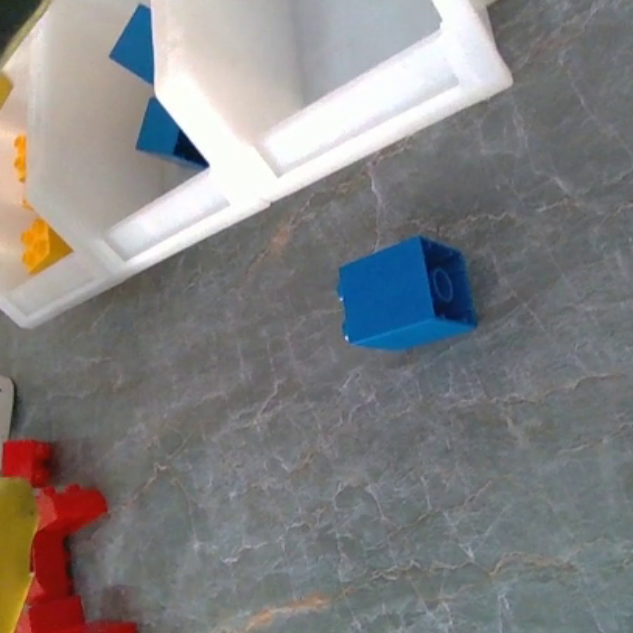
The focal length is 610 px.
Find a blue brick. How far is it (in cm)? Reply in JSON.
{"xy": [159, 137], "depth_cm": 33.1}
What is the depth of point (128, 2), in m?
0.37
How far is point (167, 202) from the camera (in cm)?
29.8
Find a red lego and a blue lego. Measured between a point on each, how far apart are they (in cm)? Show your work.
Red lego: at (25, 456), depth ≈ 39.8 cm
Blue lego: at (405, 296), depth ≈ 21.7 cm
Difference across the image ≈ 25.6 cm
Depth difference = 39.8 - 21.7 = 18.1 cm
Straight-line distance = √(difference across the image² + depth difference²) = √(25.6² + 18.1²) = 31.4 cm
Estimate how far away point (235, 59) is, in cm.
27.4
